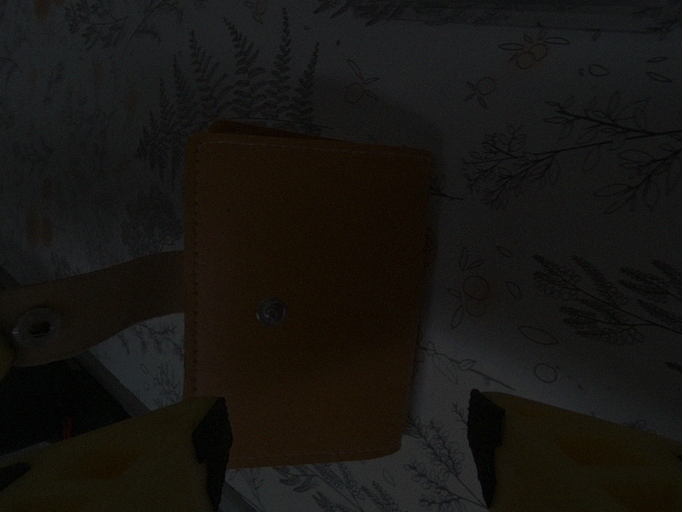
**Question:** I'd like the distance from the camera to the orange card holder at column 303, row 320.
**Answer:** Roughly 12.9 centimeters from the viewpoint.

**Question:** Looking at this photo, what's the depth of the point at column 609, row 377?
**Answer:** The depth is 11.3 centimeters.

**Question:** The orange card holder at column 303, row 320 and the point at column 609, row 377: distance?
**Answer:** It comes to 8.8 centimeters.

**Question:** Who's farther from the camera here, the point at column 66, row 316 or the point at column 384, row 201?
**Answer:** The point at column 384, row 201.

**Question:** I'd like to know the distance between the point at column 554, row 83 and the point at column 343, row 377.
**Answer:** About 10.9 centimeters apart.

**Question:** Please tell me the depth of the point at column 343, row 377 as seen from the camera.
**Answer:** Estimated at 13.5 centimeters.

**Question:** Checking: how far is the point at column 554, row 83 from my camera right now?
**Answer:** Looks like 11.9 centimeters.

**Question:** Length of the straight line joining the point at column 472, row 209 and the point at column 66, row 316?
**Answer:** Somewhere around 11.9 centimeters.

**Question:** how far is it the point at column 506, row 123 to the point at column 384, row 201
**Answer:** Just about 4.4 centimeters.

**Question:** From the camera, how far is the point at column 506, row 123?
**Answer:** I'd say 12.7 centimeters.

